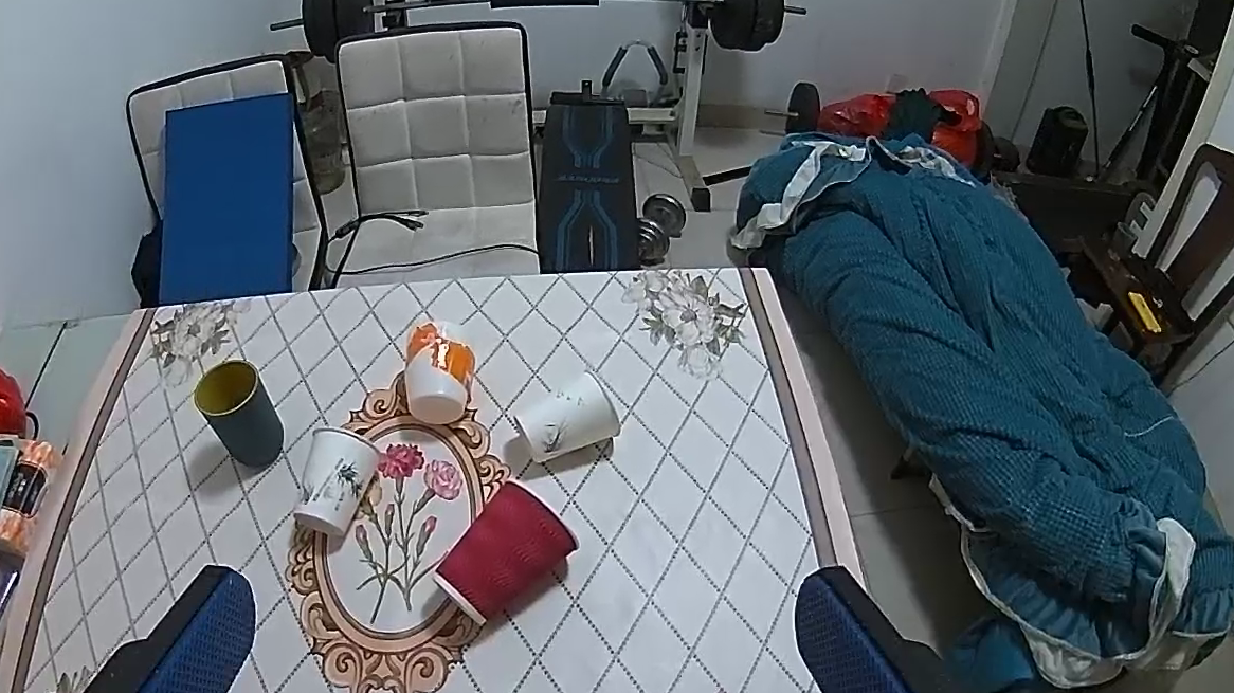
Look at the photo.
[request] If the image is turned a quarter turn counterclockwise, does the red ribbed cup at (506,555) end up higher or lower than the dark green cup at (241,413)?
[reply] higher
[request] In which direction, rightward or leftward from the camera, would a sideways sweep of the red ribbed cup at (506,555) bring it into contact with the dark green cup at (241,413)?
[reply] leftward
